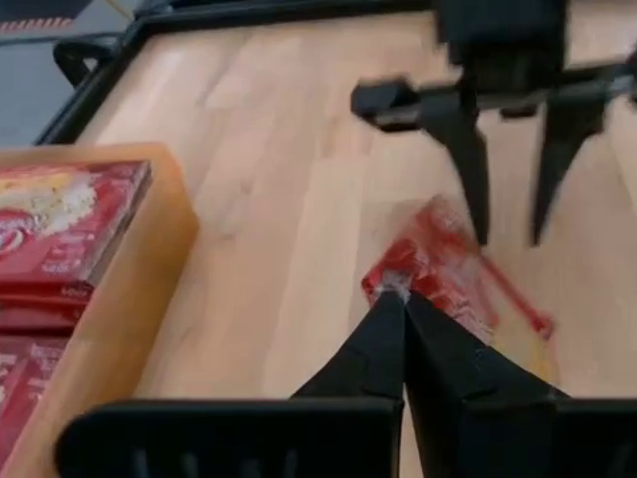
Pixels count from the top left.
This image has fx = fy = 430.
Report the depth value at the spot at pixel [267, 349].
Around 10.5 in
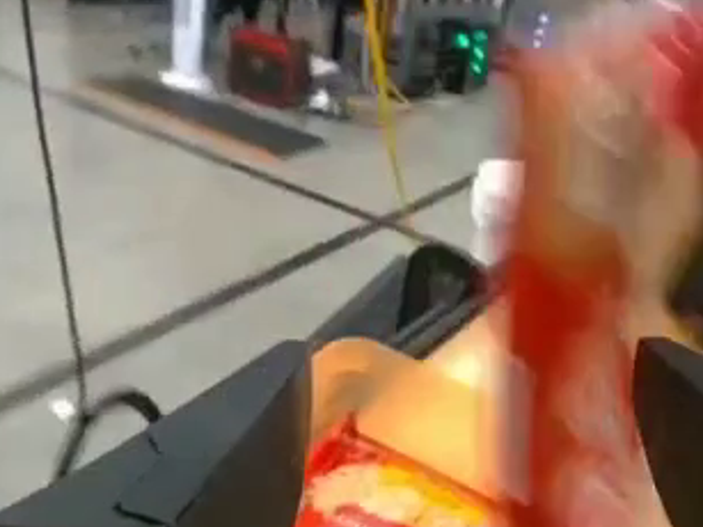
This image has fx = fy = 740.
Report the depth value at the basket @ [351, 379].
Around 17.3 in
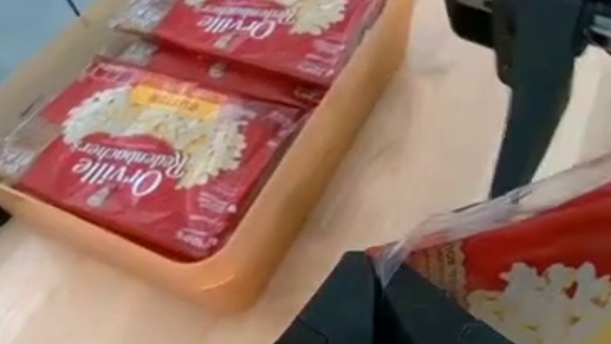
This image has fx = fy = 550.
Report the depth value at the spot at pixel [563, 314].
Around 4.6 in
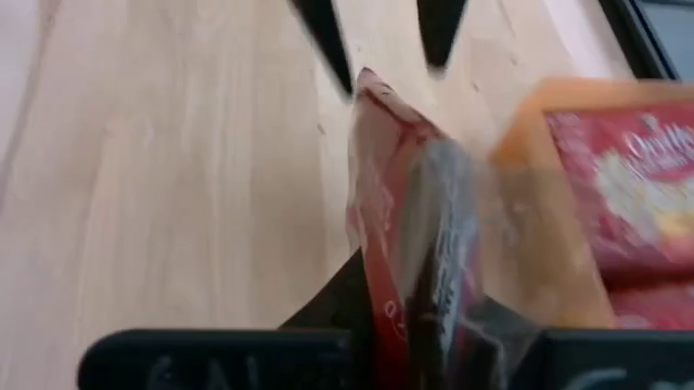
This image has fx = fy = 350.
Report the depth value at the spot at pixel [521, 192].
Around 9.0 in
